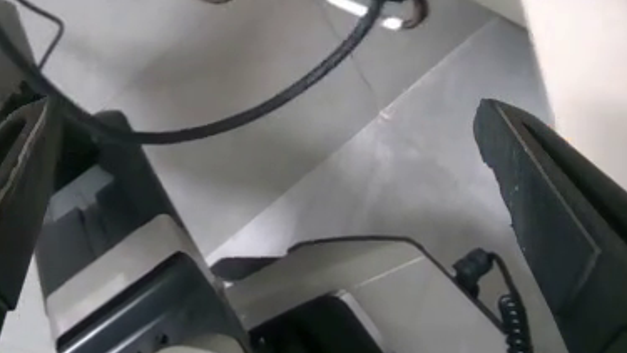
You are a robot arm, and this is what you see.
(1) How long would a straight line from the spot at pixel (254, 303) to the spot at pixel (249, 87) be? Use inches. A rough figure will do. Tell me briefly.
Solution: Looks like 13 inches.
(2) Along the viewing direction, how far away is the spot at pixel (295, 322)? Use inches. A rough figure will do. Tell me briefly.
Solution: Around 30 inches.
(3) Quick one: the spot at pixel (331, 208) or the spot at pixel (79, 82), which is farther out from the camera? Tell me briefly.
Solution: It's the spot at pixel (331, 208).
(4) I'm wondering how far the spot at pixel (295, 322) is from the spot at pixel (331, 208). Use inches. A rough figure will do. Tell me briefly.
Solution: Roughly 11 inches in a straight line.
